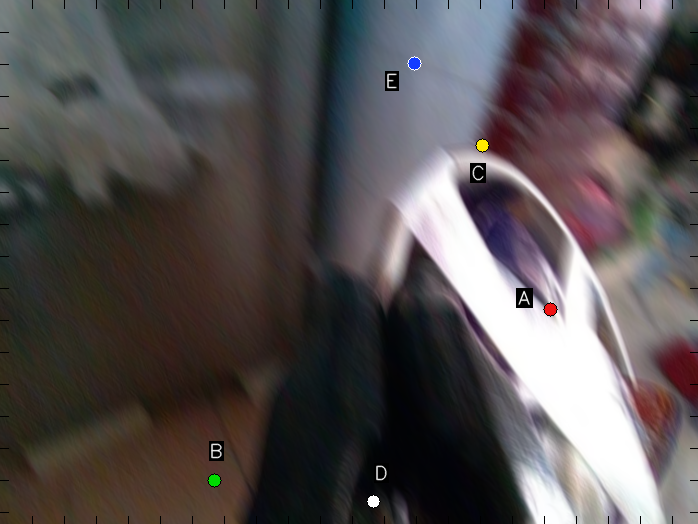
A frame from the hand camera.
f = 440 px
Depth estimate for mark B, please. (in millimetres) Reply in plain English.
Mark B is at a depth of 822 mm.
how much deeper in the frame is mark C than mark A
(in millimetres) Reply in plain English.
Measured from the camera, mark C sits behind mark A by 371 mm.
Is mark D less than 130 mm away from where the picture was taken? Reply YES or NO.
YES
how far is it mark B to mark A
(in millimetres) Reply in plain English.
The distance separating mark B and mark A is roughly 850 mm.
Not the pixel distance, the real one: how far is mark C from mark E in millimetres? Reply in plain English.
Taking depth into account, mark C and mark E are 174 mm apart.
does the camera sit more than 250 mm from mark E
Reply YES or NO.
YES
